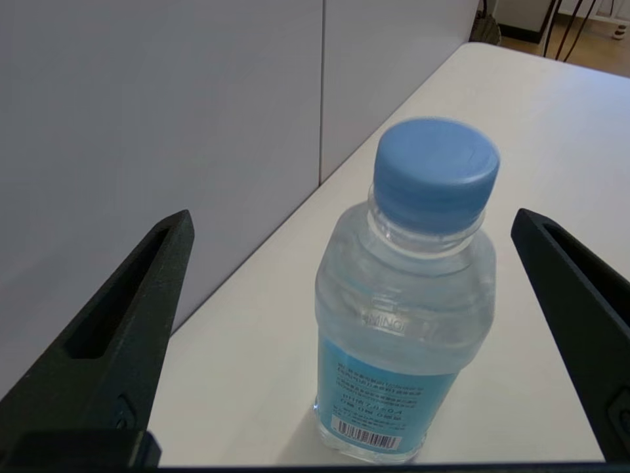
How long would a straight line from point x=533, y=167 to the bottle at x=405, y=309 be?
Options: 71 centimeters | 34 centimeters
34 centimeters

So how far is point x=84, y=33 from point x=138, y=29 in cm? A rough figure will do.
2 centimeters

Please report the distance between the lens and the bottle at x=405, y=309.
Options: 6 centimeters | 13 centimeters
13 centimeters

what is distance of point x=21, y=434 to the camera
Options: 28 centimeters | 6 centimeters | 13 centimeters | 3 centimeters
6 centimeters

Please report the distance between the lens and point x=232, y=108.
Options: 43 centimeters | 24 centimeters
24 centimeters

Which is farther out, point x=20, y=244 or point x=533, y=167?
Options: point x=20, y=244 | point x=533, y=167
point x=533, y=167

Which one is more distant from the lens: point x=576, y=355 or point x=138, y=29?
Options: point x=576, y=355 | point x=138, y=29
point x=138, y=29

how far away is point x=84, y=33 from the camera in this shot
Options: 11 centimeters | 5 centimeters | 15 centimeters | 7 centimeters
15 centimeters

